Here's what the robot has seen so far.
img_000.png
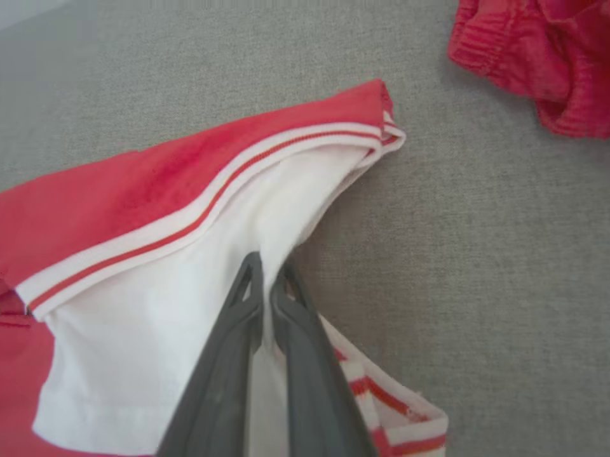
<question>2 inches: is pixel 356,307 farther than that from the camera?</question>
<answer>Yes</answer>
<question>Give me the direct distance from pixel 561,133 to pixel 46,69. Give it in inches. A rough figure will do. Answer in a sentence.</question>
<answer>The segment joining pixel 561,133 and pixel 46,69 has a length of 12 inches.</answer>
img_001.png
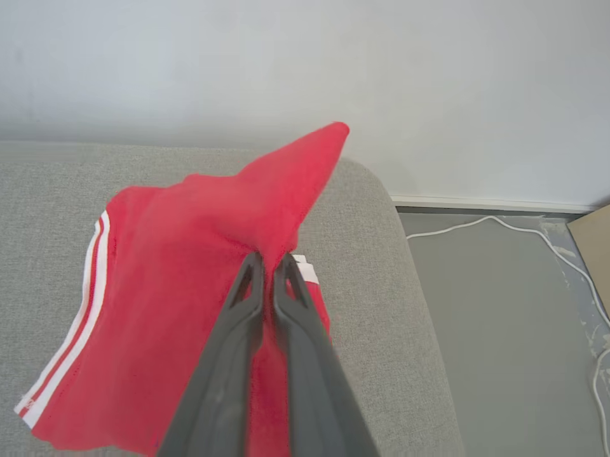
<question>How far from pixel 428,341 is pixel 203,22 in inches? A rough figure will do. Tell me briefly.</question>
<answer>Going straight from pixel 203,22 to pixel 428,341 covers 16 inches.</answer>
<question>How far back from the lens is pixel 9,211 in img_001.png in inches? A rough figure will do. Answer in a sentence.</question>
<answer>Pixel 9,211 in img_001.png lies at roughly 10 inches from the camera.</answer>
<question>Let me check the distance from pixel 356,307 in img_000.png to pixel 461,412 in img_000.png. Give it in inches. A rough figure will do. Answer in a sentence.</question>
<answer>Between pixel 356,307 in img_000.png and pixel 461,412 in img_000.png, the distance is 2 inches.</answer>
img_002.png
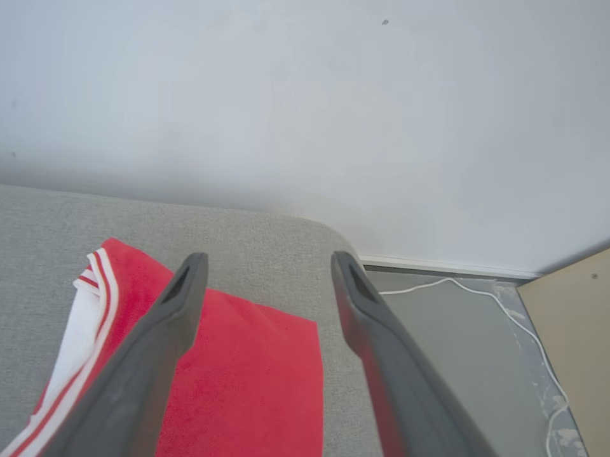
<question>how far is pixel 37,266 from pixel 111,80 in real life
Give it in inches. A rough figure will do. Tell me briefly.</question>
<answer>Pixel 111,80 and pixel 37,266 are 8 inches apart.</answer>
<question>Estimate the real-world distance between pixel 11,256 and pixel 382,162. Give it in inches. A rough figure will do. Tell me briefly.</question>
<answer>The estimated distance from pixel 382,162 to pixel 11,256 is 17 inches.</answer>
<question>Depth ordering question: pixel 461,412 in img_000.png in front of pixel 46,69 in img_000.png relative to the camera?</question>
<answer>Yes</answer>
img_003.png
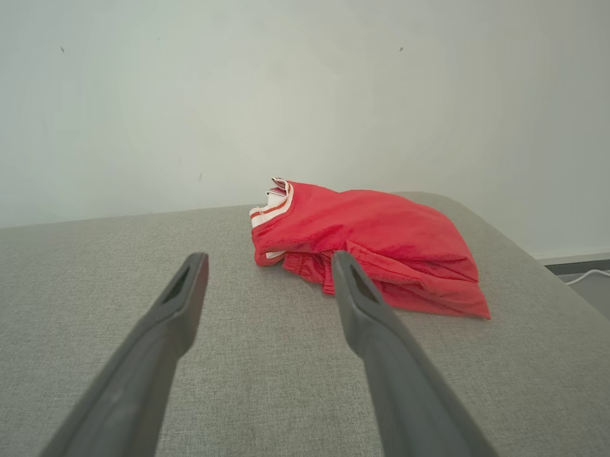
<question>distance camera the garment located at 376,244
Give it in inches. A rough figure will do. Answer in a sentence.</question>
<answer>The garment located at 376,244 has a depth from the camera of 11 inches.</answer>
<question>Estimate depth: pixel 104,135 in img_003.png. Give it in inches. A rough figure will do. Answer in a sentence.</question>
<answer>Measured from the camera, pixel 104,135 in img_003.png is 21 inches away.</answer>
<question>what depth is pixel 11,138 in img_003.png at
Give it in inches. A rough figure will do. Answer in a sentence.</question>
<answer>Looking through the camera, pixel 11,138 in img_003.png is about 20 inches away.</answer>
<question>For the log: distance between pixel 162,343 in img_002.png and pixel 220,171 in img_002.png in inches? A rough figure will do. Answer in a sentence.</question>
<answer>The segment joining pixel 162,343 in img_002.png and pixel 220,171 in img_002.png has a length of 15 inches.</answer>
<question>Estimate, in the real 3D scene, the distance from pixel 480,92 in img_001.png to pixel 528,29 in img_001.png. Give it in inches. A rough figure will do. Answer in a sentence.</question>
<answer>The estimated distance from pixel 528,29 in img_001.png to pixel 480,92 in img_001.png is 3 inches.</answer>
